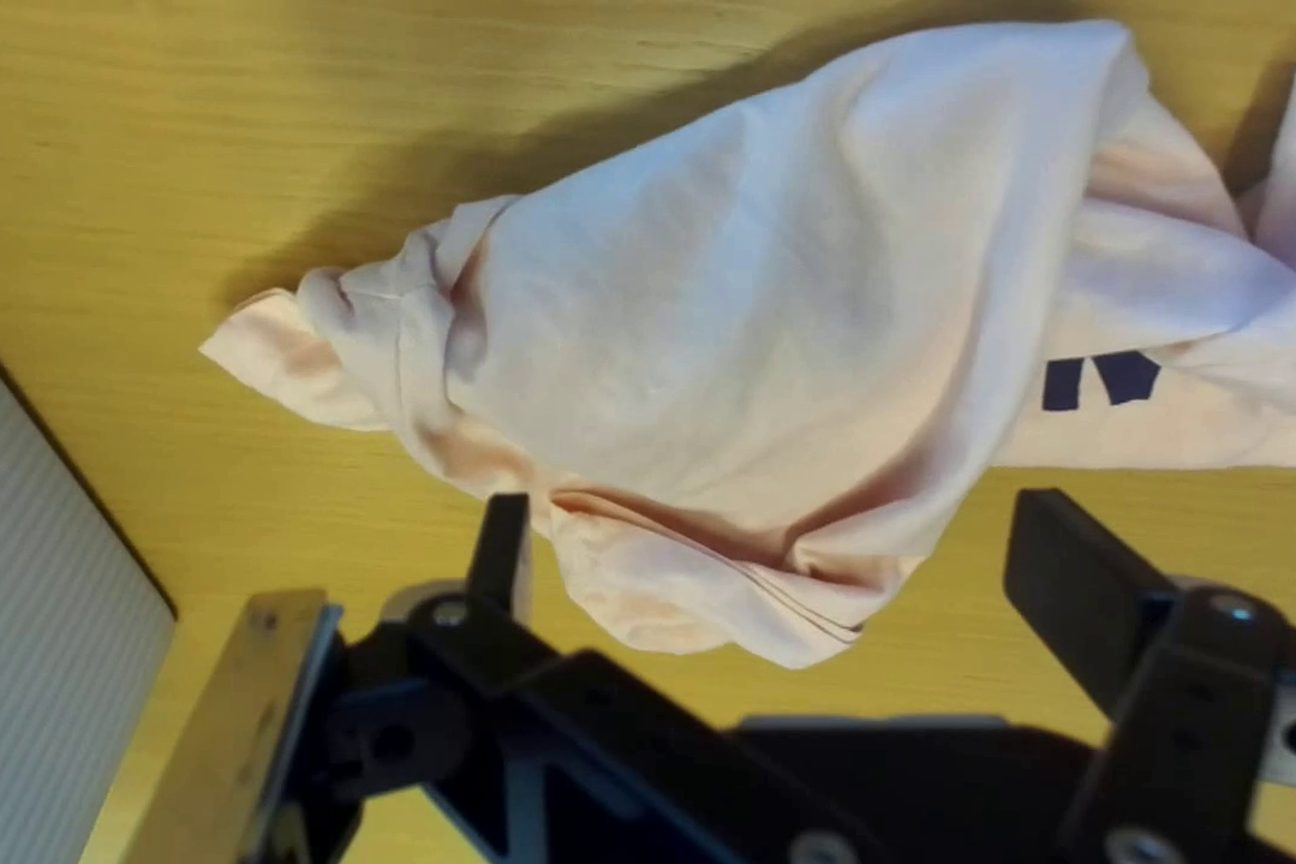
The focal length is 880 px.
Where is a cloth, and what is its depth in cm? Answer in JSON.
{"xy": [919, 278], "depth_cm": 21.2}
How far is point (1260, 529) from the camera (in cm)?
31.8
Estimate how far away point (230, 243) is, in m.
0.262
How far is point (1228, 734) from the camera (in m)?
0.082
